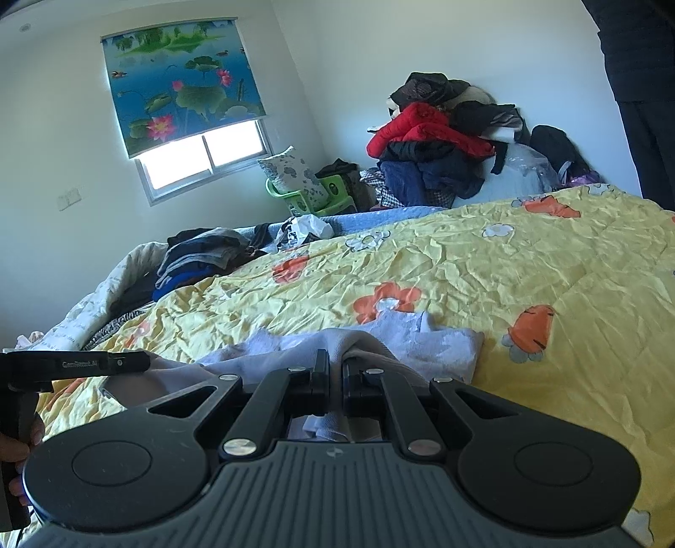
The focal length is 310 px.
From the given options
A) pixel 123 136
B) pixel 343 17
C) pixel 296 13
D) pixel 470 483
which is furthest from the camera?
pixel 296 13

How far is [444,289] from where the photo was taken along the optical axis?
0.41 meters

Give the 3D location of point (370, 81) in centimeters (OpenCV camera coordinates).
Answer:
(30.5, -159.6, 213.1)

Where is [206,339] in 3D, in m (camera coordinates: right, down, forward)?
(-0.208, 0.096, 0.489)

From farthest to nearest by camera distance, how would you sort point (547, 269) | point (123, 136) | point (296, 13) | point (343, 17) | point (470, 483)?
1. point (296, 13)
2. point (343, 17)
3. point (123, 136)
4. point (547, 269)
5. point (470, 483)

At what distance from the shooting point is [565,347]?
234 millimetres

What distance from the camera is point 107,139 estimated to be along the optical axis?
5.379ft

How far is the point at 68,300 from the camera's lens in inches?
61.91

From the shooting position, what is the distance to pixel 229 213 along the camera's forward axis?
2.32m

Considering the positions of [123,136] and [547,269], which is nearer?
[547,269]

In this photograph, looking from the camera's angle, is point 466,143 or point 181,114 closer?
point 466,143

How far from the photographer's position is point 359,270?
22.36 inches

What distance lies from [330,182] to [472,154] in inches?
50.40

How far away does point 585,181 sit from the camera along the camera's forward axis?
1.21 meters

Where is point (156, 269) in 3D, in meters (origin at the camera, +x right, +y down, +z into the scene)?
(-0.667, -0.047, 1.070)

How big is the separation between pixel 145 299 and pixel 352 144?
2.22 meters

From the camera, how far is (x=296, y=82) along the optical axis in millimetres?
2598

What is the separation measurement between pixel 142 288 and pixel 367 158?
213.4 cm

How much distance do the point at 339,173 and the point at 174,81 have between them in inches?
62.91

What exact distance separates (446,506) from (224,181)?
253.1cm

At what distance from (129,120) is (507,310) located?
2.47 meters

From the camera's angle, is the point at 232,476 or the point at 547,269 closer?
the point at 232,476

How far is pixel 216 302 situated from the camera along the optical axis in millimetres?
672
